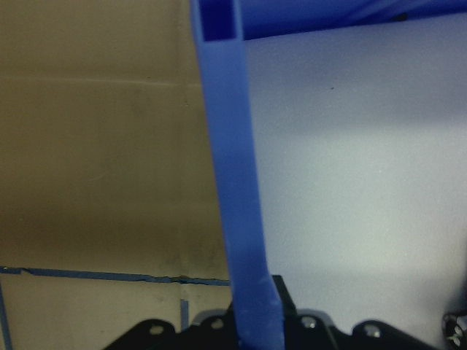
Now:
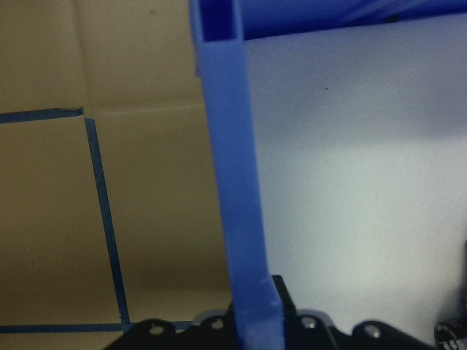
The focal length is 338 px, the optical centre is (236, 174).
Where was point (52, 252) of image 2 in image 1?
out of view
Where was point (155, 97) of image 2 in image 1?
[23, 66]
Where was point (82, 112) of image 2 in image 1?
out of view
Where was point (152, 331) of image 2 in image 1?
on the gripper
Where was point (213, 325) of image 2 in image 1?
on the gripper
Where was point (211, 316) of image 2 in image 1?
on the gripper
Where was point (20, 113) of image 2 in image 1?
out of view
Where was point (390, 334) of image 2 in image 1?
on the gripper
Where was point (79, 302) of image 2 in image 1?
out of view
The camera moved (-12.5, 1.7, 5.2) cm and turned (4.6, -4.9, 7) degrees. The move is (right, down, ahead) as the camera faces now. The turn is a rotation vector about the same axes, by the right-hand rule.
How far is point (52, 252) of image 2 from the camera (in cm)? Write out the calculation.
In image 1: out of view, so can't triangulate
Depth by eye ≈ 36.9 cm
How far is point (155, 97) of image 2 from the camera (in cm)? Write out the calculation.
In image 1: (23, 66)
Lens distortion: small
With the camera's turn undone = (23, 66) rotated by (-4.6, 4.9, -7) degrees = (56, 123)
Shift in x = 56 - 155 = -99 px
Pixels from centre = 56 - 236 = -180 px
Depth = (focal length × move right - pixels from centre × move ahead) / shift = (338 × (-12.5) - (-180) × 5.2) / (-99) = (-4225 - (-936)) / (-99) = -3289 / (-99) = 33.2 cm
